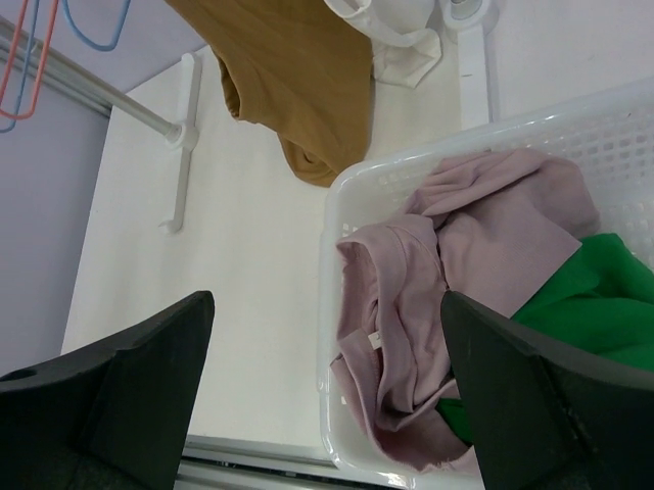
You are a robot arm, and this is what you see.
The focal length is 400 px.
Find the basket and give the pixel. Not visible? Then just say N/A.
x=337, y=204
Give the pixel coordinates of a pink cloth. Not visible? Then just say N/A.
x=450, y=265
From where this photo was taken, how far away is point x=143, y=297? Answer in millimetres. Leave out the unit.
670
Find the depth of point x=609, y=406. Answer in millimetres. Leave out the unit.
61
